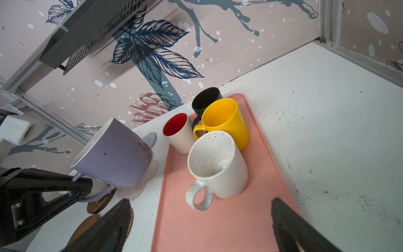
<question>Which way should I jog the tool to line it up with the salmon-pink rectangular tray located at 218,229, left or right?</question>
<answer>Right</answer>
<question>In gripper-forward terms, how far away is the salmon-pink rectangular tray located at 218,229 from the tips? A rough figure will do.</question>
<answer>3 inches</answer>
<question>Looking through the gripper camera, what's the vertical distance between the gripper's aim line and the salmon-pink rectangular tray located at 218,229? A rough figure will do.</question>
<answer>Down by 7 inches</answer>
